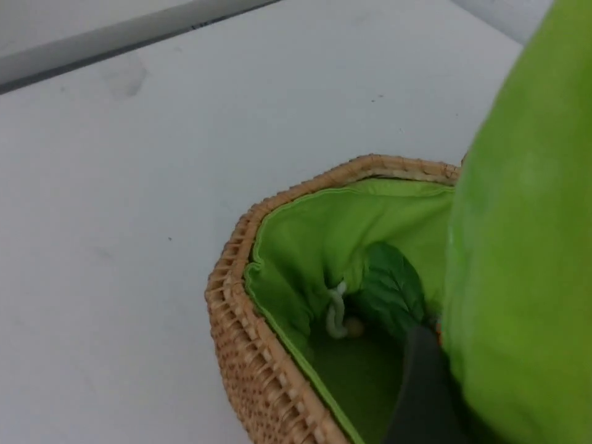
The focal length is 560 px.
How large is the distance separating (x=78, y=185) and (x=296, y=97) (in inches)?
9.25

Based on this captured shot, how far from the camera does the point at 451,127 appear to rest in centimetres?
55.8

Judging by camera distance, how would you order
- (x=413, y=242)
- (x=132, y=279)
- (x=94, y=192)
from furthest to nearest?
(x=94, y=192)
(x=132, y=279)
(x=413, y=242)

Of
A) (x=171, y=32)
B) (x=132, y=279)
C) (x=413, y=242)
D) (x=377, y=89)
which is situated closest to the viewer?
(x=413, y=242)

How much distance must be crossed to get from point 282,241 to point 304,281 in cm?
4.3

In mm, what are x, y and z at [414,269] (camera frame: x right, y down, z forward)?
(73, 29, 340)

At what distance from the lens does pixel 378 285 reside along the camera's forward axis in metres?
0.343

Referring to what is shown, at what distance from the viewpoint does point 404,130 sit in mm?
557

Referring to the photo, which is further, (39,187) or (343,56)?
(343,56)

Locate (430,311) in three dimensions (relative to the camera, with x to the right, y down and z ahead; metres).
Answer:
(0.083, 0.055, 0.340)

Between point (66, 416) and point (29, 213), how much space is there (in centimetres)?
20.3

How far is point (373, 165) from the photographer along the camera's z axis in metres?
0.330

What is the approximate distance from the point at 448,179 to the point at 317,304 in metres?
0.116

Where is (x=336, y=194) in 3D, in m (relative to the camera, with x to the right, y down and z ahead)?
(0.023, -0.016, 0.316)

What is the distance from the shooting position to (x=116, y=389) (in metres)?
0.381

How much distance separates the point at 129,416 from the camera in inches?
14.49

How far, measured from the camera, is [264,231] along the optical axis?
0.971 ft

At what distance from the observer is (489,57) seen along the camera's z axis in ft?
2.100

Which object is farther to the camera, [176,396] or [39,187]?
[39,187]

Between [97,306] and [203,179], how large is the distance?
0.494 feet

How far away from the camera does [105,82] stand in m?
0.629

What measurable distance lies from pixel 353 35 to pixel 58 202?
1.277ft

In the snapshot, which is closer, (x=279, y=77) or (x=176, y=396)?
(x=176, y=396)
